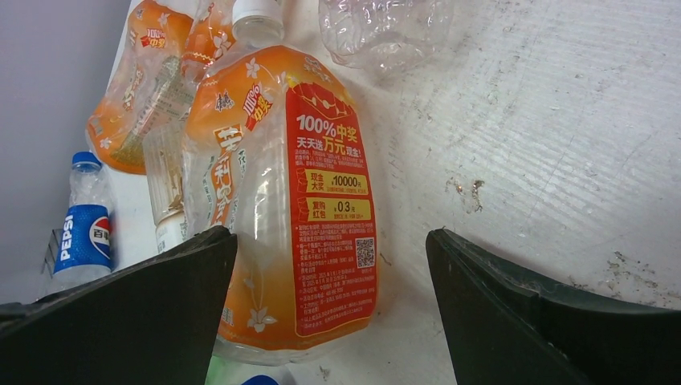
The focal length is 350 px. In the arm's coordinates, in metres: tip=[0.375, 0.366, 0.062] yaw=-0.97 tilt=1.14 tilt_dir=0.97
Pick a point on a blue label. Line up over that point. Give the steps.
Blue label: pixel (83, 248)
Where the gripper would land: (331, 234)
Gap right in the picture ≈ -0.371 m
Gap up in the picture ≈ -0.011 m
Picture right, in the arm's axes = (cos(yaw), sin(yaw)) = (cos(-0.97), sin(-0.97)) = (0.565, -0.825)
Picture up, in the arm's axes = (-sin(yaw), cos(yaw)) = (0.825, 0.565)
Move = gap right × picture right + gap up × picture up = -0.371 × (0.565, -0.825) + (-0.011) × (0.825, 0.565) = (-0.219, 0.300) m
Goal = tip + move = (0.375, 0.366) + (-0.219, 0.300) = (0.156, 0.666) m
Distance to move = √((-0.219)² + 0.300²) = 0.371 m
Lined up already (within 0.02 m)? 0.371 ≥ 0.02, so no
